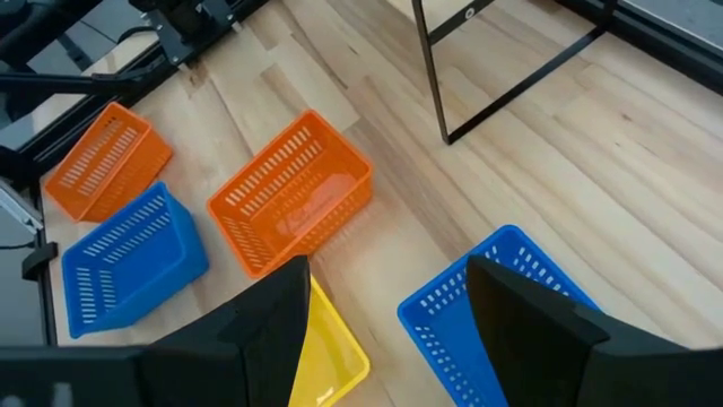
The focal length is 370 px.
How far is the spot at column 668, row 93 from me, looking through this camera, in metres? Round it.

I'd say 0.34 m.

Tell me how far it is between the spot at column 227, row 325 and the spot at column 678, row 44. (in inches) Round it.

I get 18 in.

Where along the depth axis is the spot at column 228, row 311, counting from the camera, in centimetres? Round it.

Looks like 7 cm.

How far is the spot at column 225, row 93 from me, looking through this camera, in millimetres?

536 mm.

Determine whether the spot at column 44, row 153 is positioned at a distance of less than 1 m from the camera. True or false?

true

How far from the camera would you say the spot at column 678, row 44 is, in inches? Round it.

It's about 13 in away.

